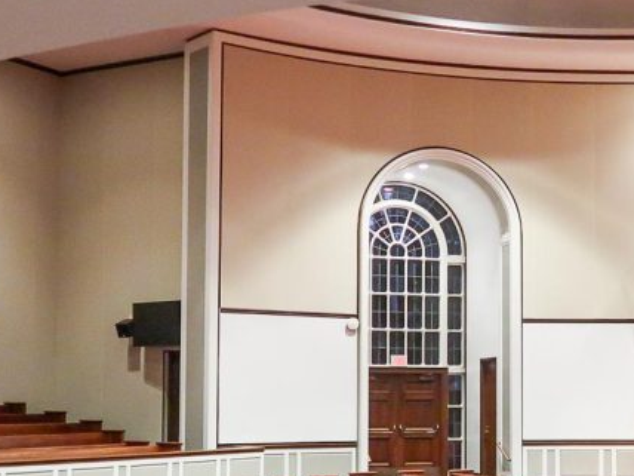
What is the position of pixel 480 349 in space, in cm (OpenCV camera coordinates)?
(211, 143, 1399)

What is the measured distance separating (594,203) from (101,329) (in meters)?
6.18

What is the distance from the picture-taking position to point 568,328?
1321 centimetres

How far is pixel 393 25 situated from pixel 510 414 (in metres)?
4.77

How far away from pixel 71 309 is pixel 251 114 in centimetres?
339

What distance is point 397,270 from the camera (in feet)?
46.1

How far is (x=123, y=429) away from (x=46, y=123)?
3942 millimetres

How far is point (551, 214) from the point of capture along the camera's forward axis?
44.2 ft

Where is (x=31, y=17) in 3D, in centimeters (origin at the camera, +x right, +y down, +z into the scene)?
(-129, -101, 551)

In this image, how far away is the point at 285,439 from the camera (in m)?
12.4

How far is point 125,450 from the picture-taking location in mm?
11295

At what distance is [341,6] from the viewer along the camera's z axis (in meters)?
12.1

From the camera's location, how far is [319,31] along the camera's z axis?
12.8 meters

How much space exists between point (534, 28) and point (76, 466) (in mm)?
6972

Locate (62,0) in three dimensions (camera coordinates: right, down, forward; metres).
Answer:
(-1.11, -1.04, 5.29)

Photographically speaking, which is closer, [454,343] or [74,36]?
[74,36]

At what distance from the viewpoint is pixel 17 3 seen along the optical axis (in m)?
5.33

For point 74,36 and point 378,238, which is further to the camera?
point 378,238

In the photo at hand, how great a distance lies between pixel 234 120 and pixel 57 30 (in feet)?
22.9

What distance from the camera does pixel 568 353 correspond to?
13178 mm
